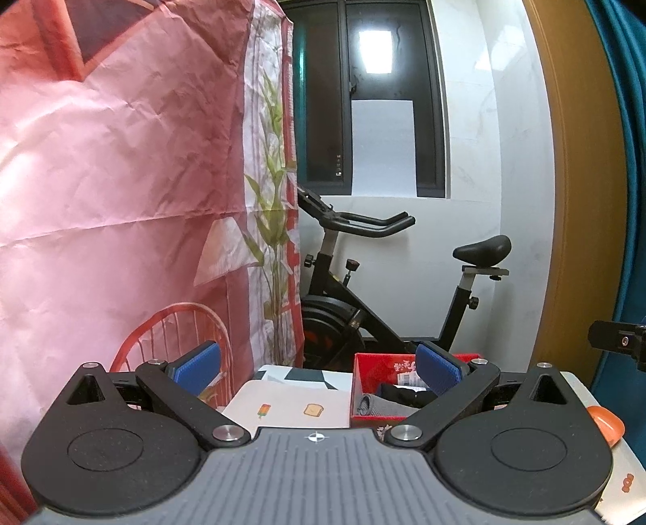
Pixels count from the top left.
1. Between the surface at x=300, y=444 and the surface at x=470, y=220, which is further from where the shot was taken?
the surface at x=470, y=220
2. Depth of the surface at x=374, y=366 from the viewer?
approximately 66.4 cm
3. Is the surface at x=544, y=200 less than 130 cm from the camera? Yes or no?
yes
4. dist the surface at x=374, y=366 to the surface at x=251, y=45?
approximately 86.5 cm
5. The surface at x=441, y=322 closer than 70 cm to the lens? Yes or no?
no
